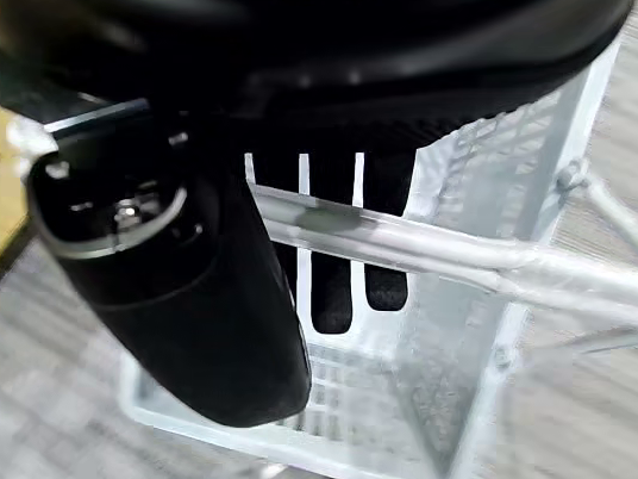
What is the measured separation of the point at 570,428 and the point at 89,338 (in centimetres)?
81.8

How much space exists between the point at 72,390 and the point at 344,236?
69.7 centimetres

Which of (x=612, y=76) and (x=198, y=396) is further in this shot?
(x=612, y=76)

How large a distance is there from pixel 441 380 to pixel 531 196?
0.511 feet

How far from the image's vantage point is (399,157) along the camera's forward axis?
0.329 ft

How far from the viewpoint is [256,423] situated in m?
0.093

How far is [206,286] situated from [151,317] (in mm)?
11

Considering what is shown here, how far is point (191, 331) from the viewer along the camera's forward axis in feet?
0.215

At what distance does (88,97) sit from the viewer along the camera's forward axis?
5.5cm

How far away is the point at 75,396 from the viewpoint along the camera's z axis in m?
0.583

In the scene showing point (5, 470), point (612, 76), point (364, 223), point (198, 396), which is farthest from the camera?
point (612, 76)

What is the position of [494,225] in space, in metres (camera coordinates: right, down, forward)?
(0.128, -0.010, 0.271)

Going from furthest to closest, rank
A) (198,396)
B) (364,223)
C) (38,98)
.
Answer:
(364,223)
(198,396)
(38,98)

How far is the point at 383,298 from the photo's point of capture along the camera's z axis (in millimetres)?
131

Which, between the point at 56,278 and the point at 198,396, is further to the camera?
the point at 56,278

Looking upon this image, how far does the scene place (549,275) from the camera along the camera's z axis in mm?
107

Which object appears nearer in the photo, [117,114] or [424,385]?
[117,114]

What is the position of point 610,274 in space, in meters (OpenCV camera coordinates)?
(0.083, 0.010, 0.107)

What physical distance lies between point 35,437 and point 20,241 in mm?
349

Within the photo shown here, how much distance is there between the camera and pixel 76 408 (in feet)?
1.889

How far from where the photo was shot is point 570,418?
1.884ft

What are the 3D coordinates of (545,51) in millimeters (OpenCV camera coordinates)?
(31, -26, 53)

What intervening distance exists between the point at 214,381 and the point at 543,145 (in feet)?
0.791
